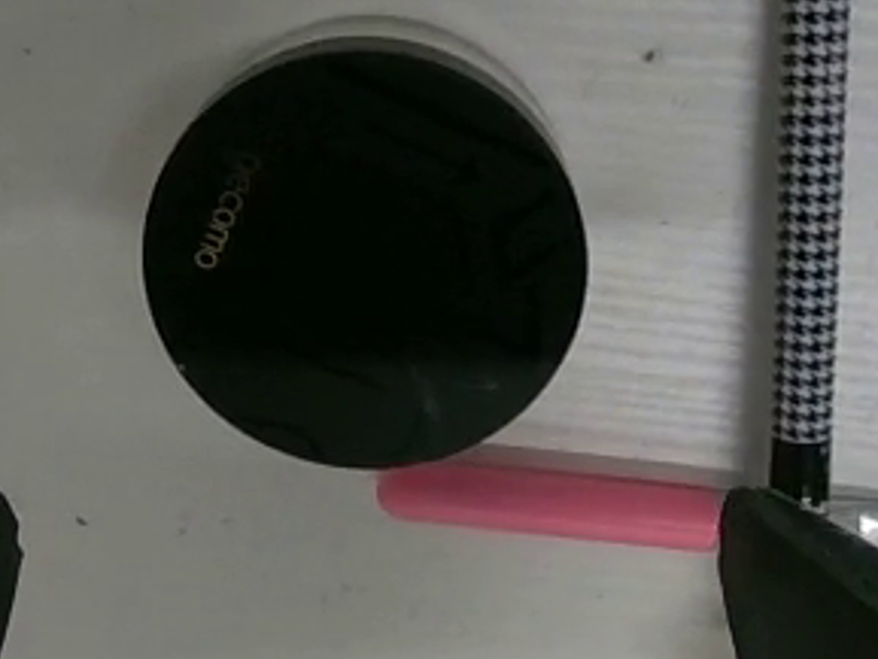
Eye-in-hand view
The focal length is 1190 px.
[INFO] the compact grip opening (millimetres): 61
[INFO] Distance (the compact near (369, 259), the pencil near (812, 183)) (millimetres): 68
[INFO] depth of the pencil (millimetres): 177
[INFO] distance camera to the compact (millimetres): 164
